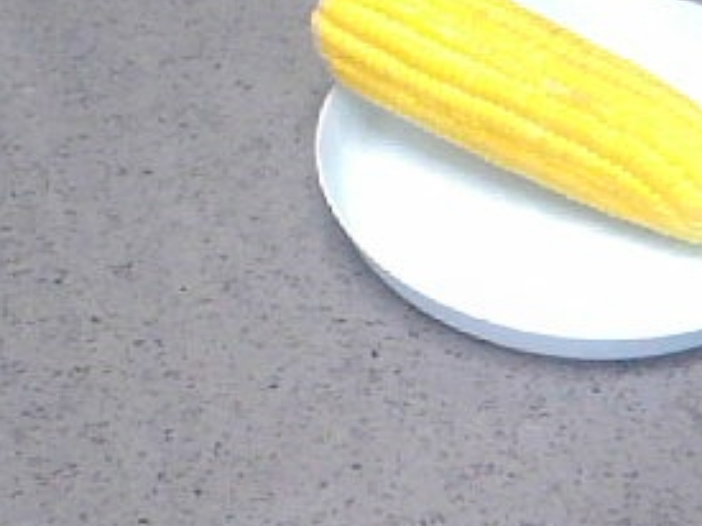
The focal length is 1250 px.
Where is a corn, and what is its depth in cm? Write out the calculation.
Location: (425, 42)
Edges: (543, 182), (609, 53)
Span in pixels = sqrt((609 - 543)^2 + (182 - 53)^2) = 145 px
Actual span: about 4.5 cm
Distance = focal length * actual span / span in pixels = 1250 * 4.5 / 145 = 38.8 cm
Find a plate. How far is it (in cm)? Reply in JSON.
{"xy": [522, 266], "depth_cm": 40.7}
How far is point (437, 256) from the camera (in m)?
0.409
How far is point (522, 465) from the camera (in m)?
0.363
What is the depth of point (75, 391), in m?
0.379
